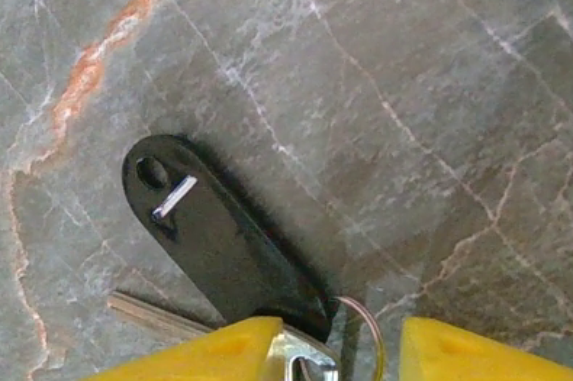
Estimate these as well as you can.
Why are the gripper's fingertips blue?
They aren't blue; they're yellow.

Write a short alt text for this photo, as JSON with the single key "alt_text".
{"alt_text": "A dark key tag with a metal ring on a veined grey stone surface, seen from above a gripper's fingertips."}

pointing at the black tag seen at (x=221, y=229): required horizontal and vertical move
left by 2.1 cm; up by 1.4 cm

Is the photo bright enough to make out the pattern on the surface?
Yes, the veins show clearly.

